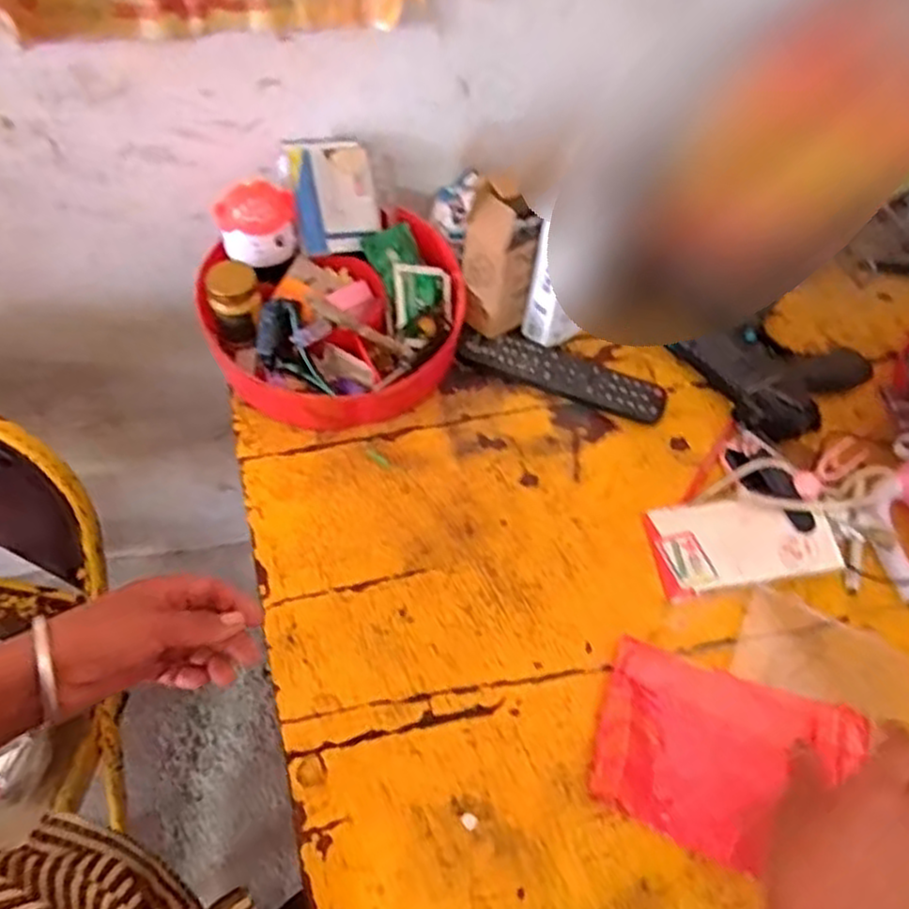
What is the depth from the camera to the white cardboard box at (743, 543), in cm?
64.0
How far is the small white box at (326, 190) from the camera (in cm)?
71.6
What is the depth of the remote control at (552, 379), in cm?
71.2
